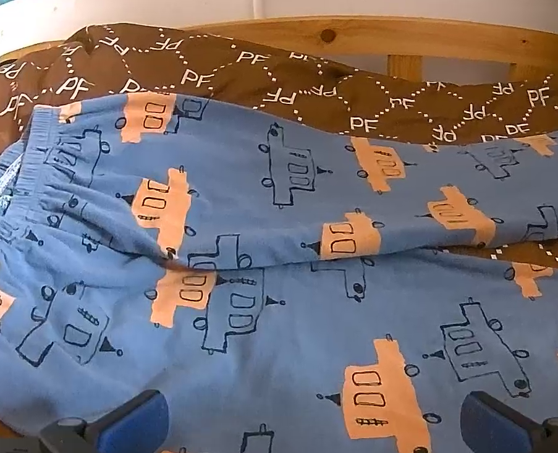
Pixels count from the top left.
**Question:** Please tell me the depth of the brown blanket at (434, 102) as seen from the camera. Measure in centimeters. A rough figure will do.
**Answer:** 54 centimeters

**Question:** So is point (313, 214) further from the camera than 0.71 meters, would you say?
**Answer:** No

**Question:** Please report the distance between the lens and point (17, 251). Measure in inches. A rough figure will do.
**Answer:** 9 inches

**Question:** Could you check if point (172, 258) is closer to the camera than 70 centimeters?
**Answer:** Yes

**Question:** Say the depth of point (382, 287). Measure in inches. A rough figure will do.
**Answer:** 12 inches

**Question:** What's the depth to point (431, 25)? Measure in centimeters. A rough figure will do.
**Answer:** 56 centimeters

